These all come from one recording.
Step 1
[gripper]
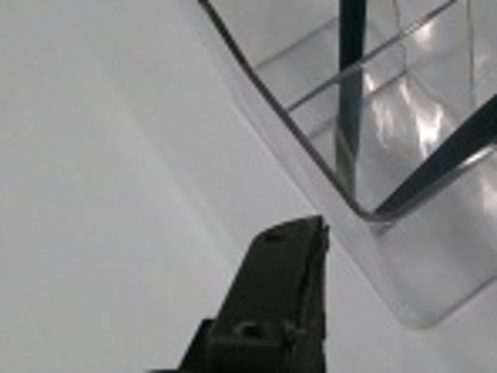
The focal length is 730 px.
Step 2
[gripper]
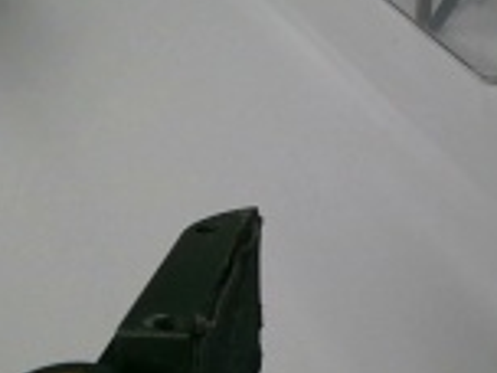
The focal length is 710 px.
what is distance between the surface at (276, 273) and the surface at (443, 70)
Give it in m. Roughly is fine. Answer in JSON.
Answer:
{"answer_m": 0.10}
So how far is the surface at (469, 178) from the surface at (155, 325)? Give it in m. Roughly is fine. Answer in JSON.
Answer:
{"answer_m": 0.18}
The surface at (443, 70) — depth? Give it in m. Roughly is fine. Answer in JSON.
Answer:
{"answer_m": 0.26}
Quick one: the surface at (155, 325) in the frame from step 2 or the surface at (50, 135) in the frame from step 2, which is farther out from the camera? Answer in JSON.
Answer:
{"answer": "surface at (50, 135) in the frame from step 2"}
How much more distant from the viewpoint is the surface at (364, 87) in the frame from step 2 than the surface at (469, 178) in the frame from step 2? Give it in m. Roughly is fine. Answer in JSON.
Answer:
{"answer_m": 0.04}
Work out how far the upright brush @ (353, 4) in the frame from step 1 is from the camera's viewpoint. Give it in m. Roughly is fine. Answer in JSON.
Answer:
{"answer_m": 0.20}
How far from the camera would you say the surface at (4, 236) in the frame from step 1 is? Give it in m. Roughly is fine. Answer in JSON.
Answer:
{"answer_m": 0.30}
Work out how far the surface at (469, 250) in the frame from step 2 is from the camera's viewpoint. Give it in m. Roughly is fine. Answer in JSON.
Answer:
{"answer_m": 0.22}
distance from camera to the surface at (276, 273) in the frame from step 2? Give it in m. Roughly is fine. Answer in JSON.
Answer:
{"answer_m": 0.23}
